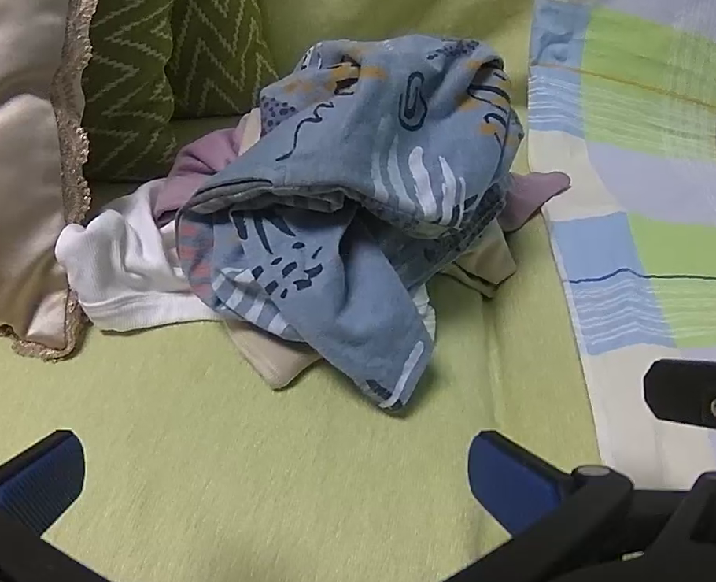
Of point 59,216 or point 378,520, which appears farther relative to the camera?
point 59,216

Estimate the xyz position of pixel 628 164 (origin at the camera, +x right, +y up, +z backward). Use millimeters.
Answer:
(257, 117, -503)

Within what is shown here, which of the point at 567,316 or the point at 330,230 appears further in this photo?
the point at 567,316

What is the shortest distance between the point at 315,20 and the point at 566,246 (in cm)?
35.9

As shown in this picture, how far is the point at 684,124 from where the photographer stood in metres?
0.531

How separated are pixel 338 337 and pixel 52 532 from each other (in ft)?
0.503

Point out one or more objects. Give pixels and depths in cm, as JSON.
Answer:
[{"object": "green sofa", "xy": [211, 423], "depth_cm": 26.5}]

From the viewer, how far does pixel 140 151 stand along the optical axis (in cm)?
43.2

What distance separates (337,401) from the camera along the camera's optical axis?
28.3cm

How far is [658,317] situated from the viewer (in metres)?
0.331

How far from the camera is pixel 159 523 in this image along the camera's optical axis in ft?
0.730

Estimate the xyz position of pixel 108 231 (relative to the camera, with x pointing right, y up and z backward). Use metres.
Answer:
(-0.131, 0.032, -0.290)

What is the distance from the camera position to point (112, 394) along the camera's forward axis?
27.2 cm

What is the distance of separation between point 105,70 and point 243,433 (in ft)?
0.998

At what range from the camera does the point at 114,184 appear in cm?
43.3

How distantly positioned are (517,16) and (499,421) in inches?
18.00

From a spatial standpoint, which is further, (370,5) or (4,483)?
(370,5)

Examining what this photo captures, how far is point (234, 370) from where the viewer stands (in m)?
0.290
